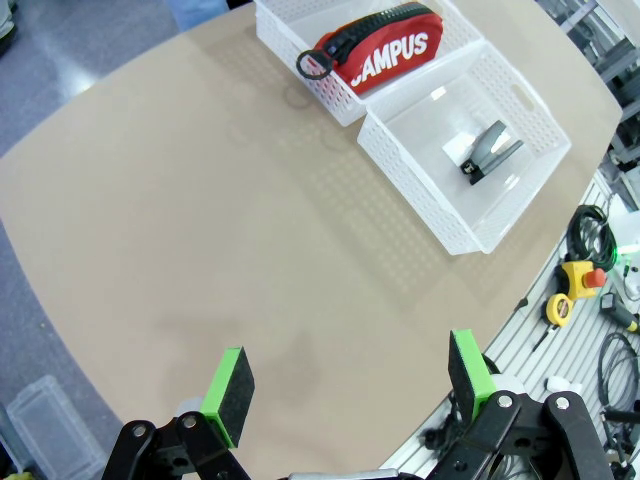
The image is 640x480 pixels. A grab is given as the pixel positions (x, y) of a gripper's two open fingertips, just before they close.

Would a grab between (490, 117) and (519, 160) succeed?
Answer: No

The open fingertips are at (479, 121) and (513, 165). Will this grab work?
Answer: Yes

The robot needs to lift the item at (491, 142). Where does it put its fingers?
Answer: [[471, 133], [499, 172]]

